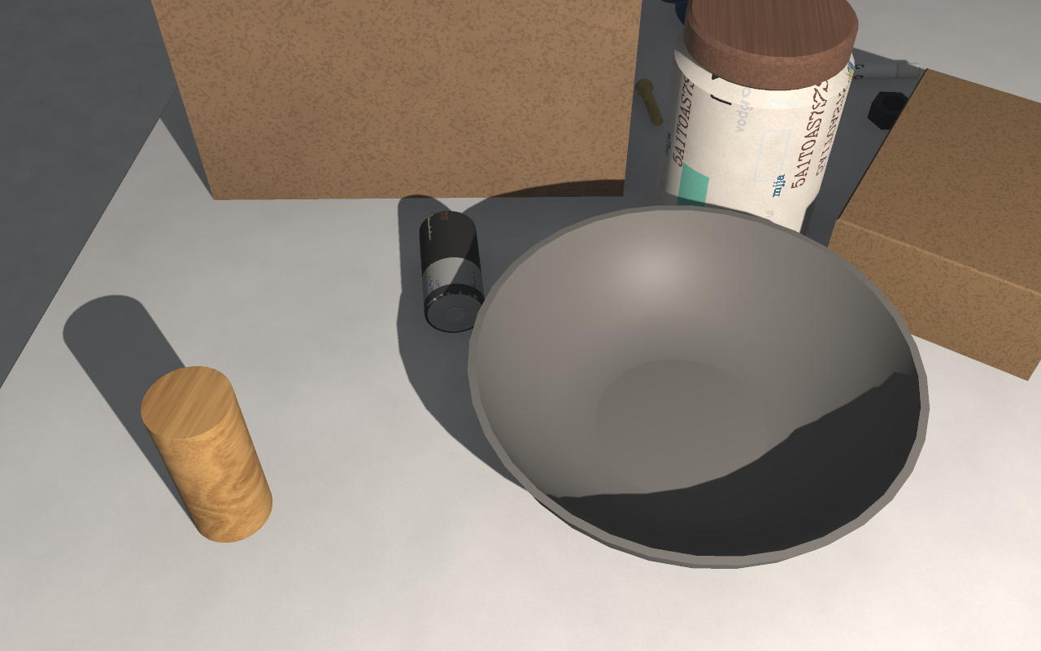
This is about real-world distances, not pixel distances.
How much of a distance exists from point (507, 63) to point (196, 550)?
0.235 m

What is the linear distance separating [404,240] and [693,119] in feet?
0.481

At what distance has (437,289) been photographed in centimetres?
41.5

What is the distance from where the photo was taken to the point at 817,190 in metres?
0.437

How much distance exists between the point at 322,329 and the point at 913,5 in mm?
411

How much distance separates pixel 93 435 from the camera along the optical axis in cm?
39.7

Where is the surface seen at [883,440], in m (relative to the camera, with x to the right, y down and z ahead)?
(0.130, 0.041, 0.358)

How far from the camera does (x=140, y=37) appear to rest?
219.9 cm

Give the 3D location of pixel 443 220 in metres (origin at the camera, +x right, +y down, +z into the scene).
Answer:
(-0.034, -0.046, 0.440)

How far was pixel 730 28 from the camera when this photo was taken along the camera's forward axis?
38.5 cm

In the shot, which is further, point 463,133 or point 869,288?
point 463,133

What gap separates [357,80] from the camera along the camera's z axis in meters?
0.437

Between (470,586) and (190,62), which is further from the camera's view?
(190,62)

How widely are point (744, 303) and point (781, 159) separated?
0.201 feet

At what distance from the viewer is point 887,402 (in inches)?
14.47

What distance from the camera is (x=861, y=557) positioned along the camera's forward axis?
0.361 meters

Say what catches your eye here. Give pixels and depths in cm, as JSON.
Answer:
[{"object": "bowl", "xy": [698, 386], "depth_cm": 40.7}, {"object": "jar", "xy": [755, 106], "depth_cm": 38.5}]

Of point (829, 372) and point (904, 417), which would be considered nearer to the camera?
point (904, 417)
